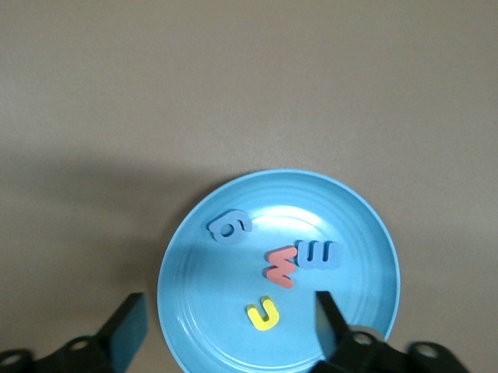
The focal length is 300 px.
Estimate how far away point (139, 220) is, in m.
0.25
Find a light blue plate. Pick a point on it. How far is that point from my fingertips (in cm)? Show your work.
Where the fingertips would meet: pixel (231, 297), depth ≈ 16.4 cm
Light blue plate: pixel (210, 279), depth ≈ 25.1 cm
Forward = object depth − fingertip depth = 25.1 − 16.4 = 8.7 cm
Right of the fingertips ≈ -2.3 cm
Down from the fingertips ≈ 1.7 cm
Straight-line distance = √(forward² + right² + down²) = √(8.7² + (-2.3)² + 1.7²) = 9.2 cm
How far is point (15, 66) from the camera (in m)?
0.23
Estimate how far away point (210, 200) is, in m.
0.23
